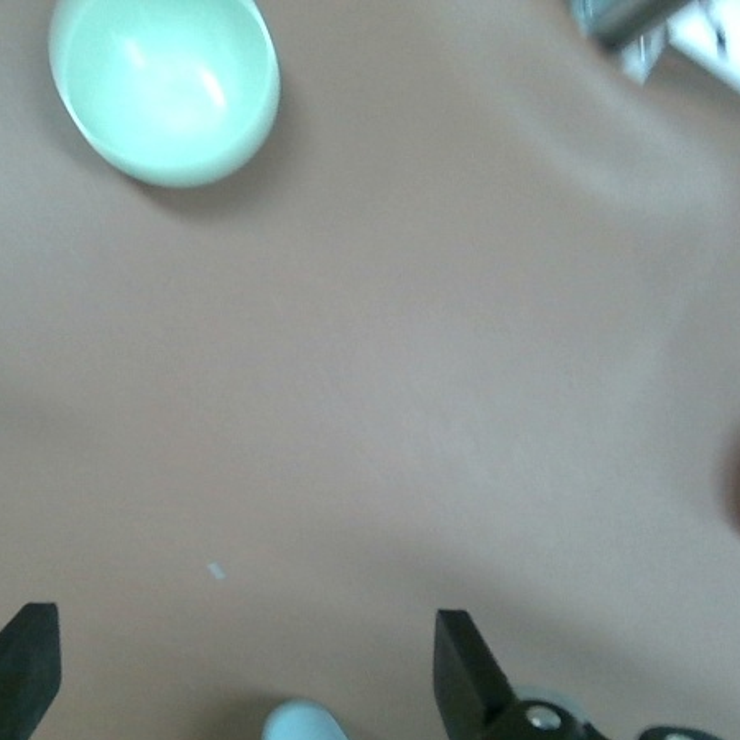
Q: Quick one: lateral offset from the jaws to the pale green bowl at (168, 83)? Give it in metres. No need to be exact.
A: Left 0.07 metres.
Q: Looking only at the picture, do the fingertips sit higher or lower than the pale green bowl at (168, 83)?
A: Lower.
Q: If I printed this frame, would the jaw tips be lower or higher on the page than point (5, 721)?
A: Higher.
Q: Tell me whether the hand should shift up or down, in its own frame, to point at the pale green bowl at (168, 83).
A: Up.
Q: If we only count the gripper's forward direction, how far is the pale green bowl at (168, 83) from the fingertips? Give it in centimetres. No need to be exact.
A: 29 centimetres.
